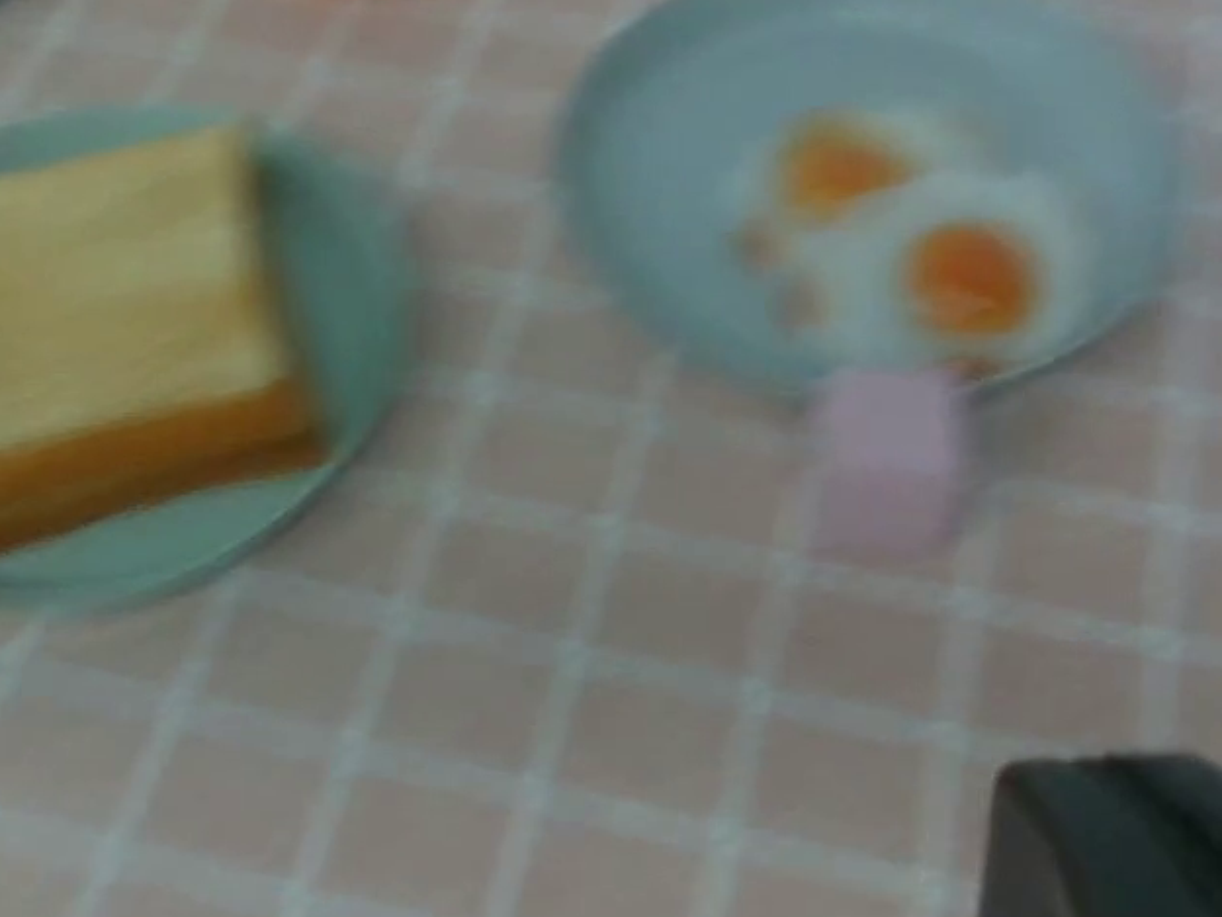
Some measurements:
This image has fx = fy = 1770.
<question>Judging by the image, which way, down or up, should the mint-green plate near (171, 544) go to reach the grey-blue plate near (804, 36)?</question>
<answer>up</answer>
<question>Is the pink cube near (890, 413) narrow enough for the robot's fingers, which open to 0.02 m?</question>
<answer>Nope</answer>
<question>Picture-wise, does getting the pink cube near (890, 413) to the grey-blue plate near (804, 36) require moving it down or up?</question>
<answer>up</answer>
